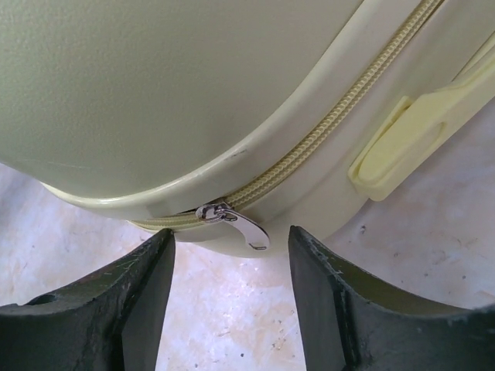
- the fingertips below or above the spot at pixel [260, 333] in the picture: above
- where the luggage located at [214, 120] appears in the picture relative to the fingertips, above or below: above
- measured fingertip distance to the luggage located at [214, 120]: 6 cm
